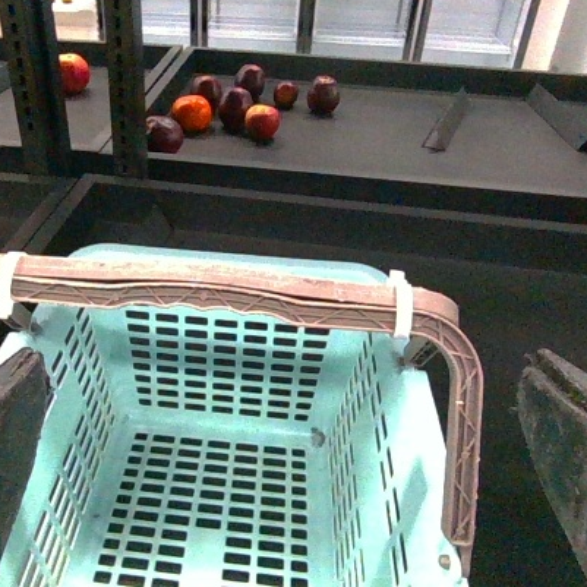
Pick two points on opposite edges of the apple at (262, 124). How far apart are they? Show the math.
Physical span ≈ 7.7 cm
Edge pixels: (262, 104), (262, 141)
Apparent span = 141 - 104 = 37 px
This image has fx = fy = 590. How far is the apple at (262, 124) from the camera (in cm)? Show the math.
Distance from the camera = focal length · physical span / apparent span = 590 · 7.7 / 37 = 122.8 cm
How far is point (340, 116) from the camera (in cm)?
142.3
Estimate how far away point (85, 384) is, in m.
0.494
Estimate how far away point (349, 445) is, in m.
0.490
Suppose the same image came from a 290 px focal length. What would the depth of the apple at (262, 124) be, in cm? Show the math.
Distance from the camera = focal length · physical span / apparent span = 290 · 7.7 / 37 = 60.4 cm
